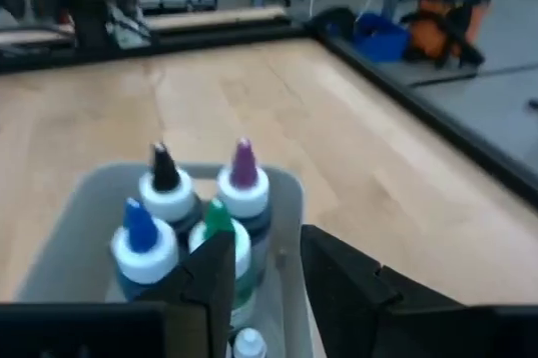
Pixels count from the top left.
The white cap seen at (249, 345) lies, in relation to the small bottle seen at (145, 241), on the right side of it in the image.
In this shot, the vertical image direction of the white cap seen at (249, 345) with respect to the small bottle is down.
